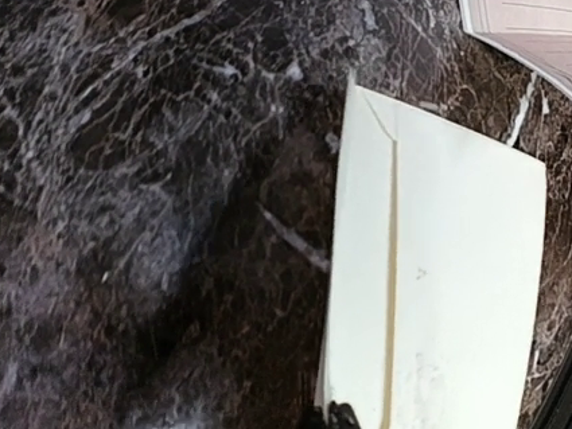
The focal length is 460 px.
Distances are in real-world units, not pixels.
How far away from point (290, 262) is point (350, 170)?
0.110 ft

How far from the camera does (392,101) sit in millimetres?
148

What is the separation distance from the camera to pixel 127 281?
0.375ft

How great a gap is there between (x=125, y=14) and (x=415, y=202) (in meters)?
0.106

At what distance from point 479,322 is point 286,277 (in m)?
0.084

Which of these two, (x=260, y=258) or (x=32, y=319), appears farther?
(x=260, y=258)

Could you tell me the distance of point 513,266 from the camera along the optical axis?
17.4cm

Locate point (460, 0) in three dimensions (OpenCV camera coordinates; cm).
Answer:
(7.1, -8.7, 16.4)

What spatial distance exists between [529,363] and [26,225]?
210 millimetres

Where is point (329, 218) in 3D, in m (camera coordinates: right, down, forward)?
(0.013, 0.001, 0.140)

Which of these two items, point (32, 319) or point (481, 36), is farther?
point (481, 36)

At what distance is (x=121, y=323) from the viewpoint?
0.114m

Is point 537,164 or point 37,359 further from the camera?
point 537,164

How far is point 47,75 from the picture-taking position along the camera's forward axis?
0.103 meters

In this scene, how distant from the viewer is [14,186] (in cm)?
10.1

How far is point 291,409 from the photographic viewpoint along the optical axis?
0.446 ft

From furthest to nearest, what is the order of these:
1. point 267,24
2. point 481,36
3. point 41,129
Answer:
point 481,36
point 267,24
point 41,129

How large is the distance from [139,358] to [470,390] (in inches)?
4.93

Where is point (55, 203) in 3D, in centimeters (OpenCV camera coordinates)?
(-5.7, -0.2, 10.6)

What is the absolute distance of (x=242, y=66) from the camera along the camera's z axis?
0.415 feet

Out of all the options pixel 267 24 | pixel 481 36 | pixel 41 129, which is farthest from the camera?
pixel 481 36

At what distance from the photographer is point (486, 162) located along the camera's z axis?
0.167 m
